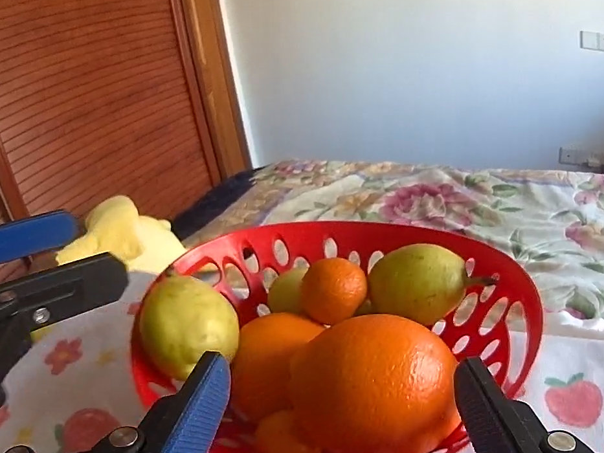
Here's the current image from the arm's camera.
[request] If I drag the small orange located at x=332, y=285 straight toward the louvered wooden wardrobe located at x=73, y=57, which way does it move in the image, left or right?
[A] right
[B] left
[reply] B
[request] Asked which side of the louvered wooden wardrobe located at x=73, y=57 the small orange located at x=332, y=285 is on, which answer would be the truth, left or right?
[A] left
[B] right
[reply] B
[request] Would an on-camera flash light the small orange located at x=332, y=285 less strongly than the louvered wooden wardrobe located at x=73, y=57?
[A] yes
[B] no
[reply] B
